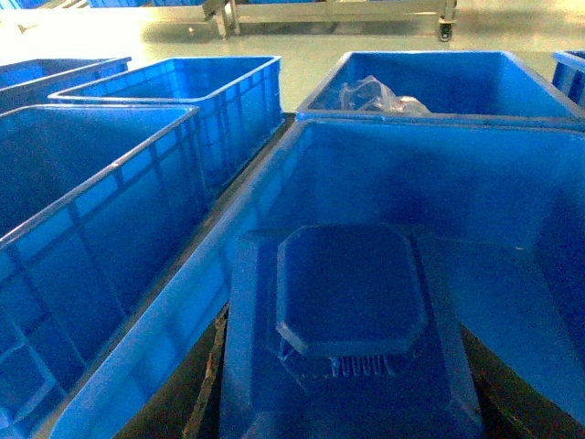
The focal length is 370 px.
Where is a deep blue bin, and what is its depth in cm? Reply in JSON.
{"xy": [498, 84], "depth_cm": 75.1}
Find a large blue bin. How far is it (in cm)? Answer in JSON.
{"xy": [104, 197], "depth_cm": 36.7}
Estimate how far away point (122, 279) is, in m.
0.40
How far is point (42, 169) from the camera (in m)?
0.63
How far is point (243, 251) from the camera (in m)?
0.08
